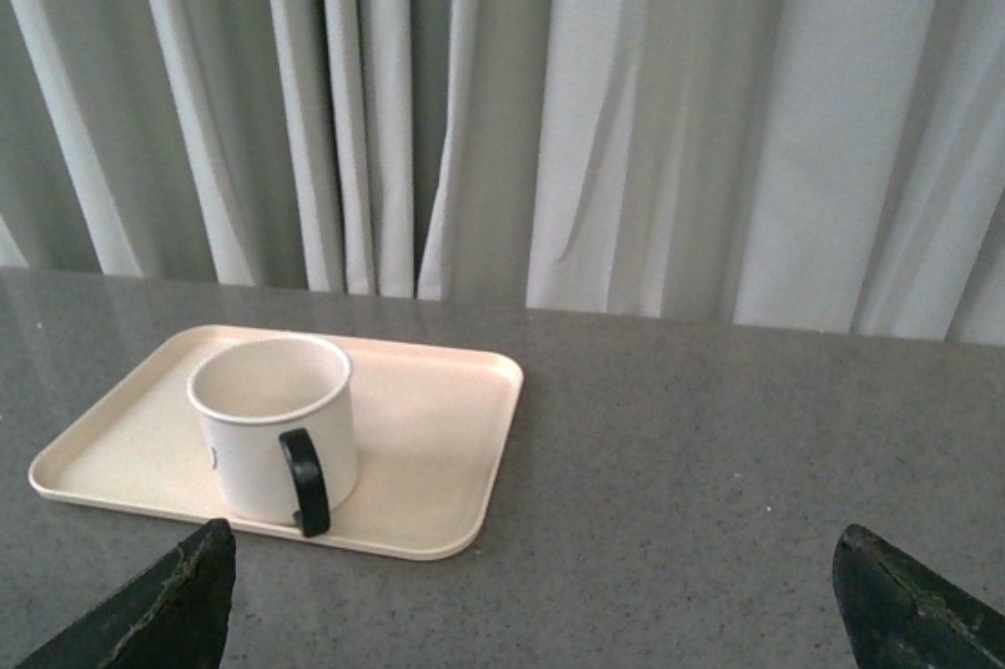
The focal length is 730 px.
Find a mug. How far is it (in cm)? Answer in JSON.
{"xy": [271, 399], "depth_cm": 47.8}
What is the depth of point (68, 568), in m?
0.41
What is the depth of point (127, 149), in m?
0.69
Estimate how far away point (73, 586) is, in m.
0.40
